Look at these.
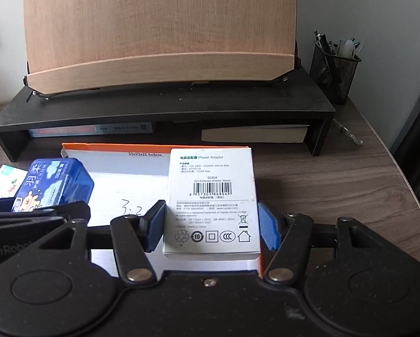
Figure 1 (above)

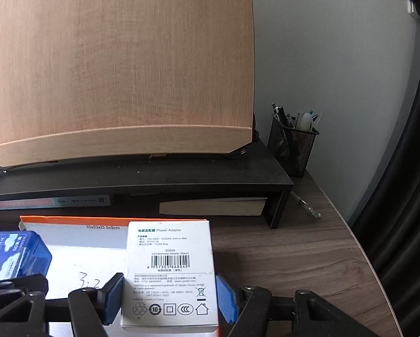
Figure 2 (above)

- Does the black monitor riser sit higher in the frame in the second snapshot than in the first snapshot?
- No.
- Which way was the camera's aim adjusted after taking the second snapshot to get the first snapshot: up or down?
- Down.
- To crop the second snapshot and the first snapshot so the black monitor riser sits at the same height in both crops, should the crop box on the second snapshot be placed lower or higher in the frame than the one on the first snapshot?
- Lower.
